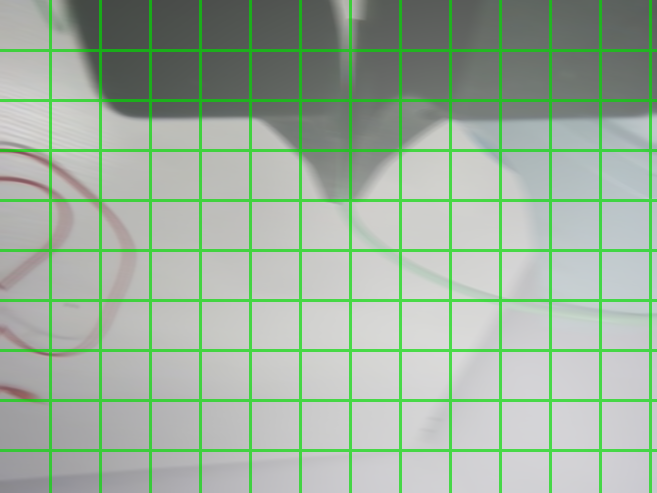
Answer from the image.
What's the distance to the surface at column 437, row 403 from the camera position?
739 millimetres
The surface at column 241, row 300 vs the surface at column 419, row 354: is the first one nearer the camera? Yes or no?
yes
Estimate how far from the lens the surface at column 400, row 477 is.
686 millimetres
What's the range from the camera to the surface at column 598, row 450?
593 millimetres
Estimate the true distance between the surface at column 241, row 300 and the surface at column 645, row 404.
573 millimetres
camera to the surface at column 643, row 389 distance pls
565 millimetres
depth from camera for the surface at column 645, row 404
560 millimetres
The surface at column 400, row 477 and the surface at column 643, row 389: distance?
392 millimetres
